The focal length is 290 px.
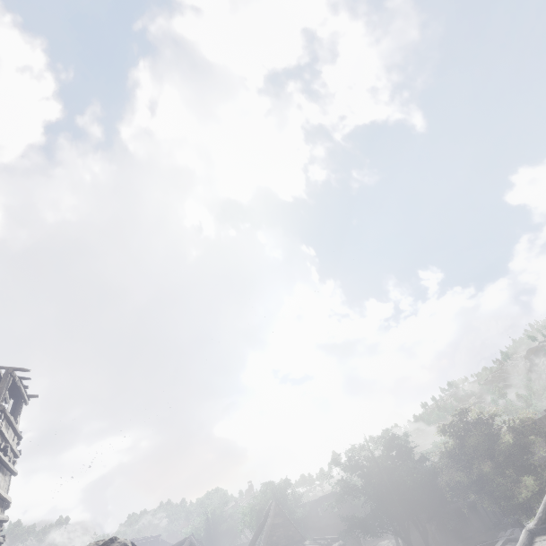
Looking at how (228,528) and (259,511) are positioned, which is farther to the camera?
(228,528)

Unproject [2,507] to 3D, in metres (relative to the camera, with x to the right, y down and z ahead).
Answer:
(-11.00, 9.49, 11.58)

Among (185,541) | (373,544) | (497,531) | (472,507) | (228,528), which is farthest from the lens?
(373,544)

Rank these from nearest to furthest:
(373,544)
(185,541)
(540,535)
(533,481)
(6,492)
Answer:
(540,535), (6,492), (533,481), (185,541), (373,544)

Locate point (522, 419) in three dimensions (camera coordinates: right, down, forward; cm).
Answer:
(1952, 1143, 2277)

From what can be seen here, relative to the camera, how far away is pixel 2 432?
11.3m

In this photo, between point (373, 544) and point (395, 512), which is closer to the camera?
point (395, 512)

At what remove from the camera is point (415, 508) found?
2776 centimetres

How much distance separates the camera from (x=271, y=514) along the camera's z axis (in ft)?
77.0

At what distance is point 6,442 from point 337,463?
30102 millimetres

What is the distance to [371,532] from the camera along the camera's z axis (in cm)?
2751

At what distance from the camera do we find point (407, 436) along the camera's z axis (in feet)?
103

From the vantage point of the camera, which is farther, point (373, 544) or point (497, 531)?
point (373, 544)

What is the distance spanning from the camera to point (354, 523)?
28.2m

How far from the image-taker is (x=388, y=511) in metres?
28.1

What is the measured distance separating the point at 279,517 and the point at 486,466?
16.9 metres

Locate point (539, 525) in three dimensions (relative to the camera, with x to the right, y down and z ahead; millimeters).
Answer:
(8334, 7908, 9125)

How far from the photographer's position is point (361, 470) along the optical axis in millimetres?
30666

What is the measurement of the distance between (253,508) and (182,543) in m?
11.3

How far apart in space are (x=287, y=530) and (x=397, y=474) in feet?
42.0

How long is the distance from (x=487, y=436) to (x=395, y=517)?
12027 mm

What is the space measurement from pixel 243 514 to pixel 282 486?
544 centimetres

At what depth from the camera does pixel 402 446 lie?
31095mm
